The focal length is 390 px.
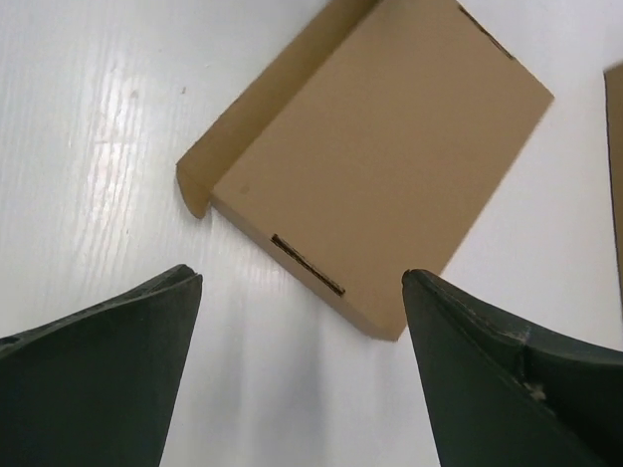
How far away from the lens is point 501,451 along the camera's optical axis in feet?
0.27

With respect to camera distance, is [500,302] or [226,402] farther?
[500,302]

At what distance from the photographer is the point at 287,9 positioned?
255 millimetres

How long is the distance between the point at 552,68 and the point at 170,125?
0.952 feet

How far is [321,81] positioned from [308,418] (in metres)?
0.20

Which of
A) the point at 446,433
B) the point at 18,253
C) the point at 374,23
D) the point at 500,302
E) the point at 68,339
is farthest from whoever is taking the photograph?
the point at 500,302

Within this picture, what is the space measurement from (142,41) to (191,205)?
106 mm

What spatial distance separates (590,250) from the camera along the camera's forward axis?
29.5 cm

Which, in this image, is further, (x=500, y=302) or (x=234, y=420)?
(x=500, y=302)

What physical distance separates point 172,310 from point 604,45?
390 millimetres

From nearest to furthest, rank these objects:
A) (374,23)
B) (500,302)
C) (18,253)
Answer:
(18,253) → (374,23) → (500,302)

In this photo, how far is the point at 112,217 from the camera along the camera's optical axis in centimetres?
21.7

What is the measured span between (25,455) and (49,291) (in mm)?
174

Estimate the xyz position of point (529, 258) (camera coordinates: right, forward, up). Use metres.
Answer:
(0.157, 0.281, -0.018)

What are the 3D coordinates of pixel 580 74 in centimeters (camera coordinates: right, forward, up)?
(21.5, 31.0, 12.7)

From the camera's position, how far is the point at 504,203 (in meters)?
0.28

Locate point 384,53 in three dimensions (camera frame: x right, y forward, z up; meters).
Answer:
(0.044, 0.232, 0.108)

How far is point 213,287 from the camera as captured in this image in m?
0.23

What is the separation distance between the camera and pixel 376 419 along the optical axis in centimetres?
24.2

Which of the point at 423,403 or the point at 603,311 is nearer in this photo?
the point at 423,403

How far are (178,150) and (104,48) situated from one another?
2.91 inches

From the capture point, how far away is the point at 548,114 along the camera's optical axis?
0.30 metres

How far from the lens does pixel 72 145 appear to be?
0.22 metres
